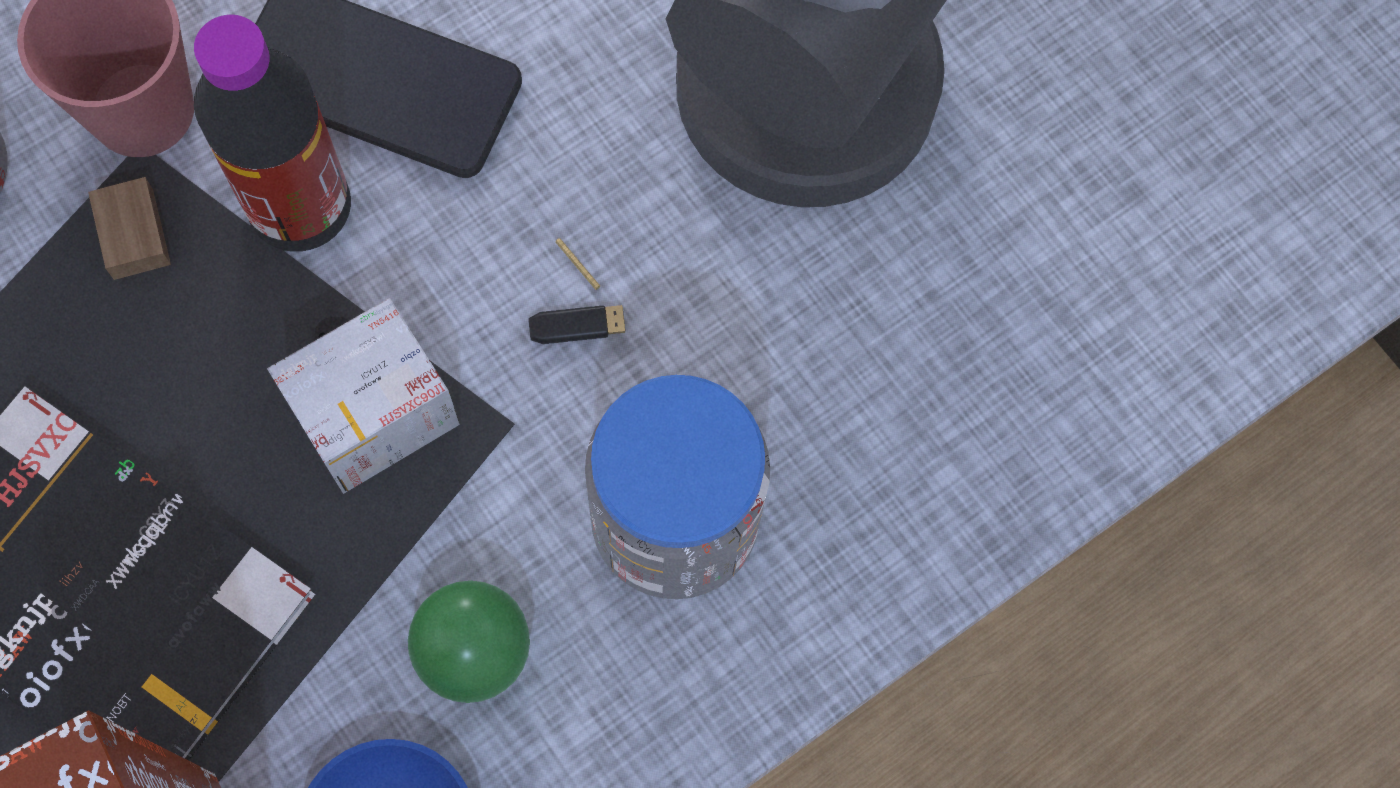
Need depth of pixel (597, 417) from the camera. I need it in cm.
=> 95.5
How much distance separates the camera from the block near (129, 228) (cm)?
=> 96.1
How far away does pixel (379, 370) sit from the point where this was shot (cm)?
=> 89.7
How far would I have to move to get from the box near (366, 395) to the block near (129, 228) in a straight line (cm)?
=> 17.0
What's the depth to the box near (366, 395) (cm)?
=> 89.3
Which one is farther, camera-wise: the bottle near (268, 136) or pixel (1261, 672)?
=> pixel (1261, 672)
